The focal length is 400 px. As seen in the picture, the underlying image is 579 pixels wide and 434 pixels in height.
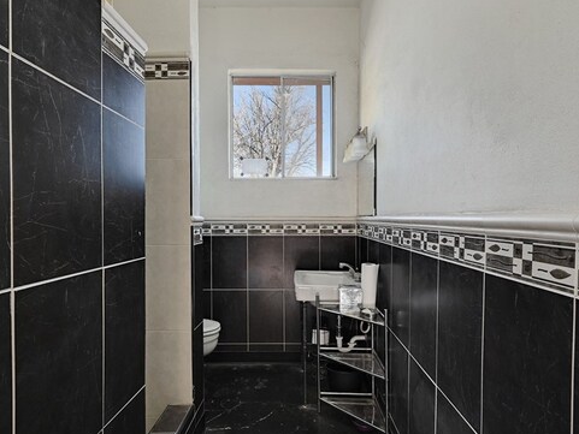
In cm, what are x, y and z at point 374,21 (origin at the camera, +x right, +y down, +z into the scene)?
(54, -125, 259)

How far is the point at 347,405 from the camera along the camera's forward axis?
2309 mm

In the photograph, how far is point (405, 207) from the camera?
189 centimetres

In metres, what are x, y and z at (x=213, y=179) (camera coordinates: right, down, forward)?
(-0.62, -0.30, 3.28)

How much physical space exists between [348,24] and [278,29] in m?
0.56

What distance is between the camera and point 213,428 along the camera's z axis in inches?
88.4

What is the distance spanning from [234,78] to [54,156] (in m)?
2.75

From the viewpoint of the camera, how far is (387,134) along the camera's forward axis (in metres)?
2.26

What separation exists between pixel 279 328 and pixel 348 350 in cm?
92

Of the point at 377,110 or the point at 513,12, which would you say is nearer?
the point at 513,12

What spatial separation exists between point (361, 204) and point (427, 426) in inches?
71.8

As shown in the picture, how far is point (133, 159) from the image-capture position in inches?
47.3

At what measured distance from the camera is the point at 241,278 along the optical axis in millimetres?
3267

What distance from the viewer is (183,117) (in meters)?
2.09

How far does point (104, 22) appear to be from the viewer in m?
1.04

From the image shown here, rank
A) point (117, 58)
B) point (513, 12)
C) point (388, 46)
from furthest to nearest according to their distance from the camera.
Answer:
point (388, 46)
point (117, 58)
point (513, 12)

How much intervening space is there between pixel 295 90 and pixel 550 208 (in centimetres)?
282

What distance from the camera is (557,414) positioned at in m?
0.74

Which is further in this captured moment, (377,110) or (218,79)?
(218,79)

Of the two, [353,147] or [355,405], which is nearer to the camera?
[355,405]

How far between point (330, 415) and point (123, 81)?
210cm

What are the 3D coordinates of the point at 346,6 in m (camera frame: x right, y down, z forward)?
(0.45, -1.67, 3.23)

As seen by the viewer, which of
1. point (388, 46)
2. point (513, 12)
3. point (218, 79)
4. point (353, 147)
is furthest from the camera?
point (218, 79)
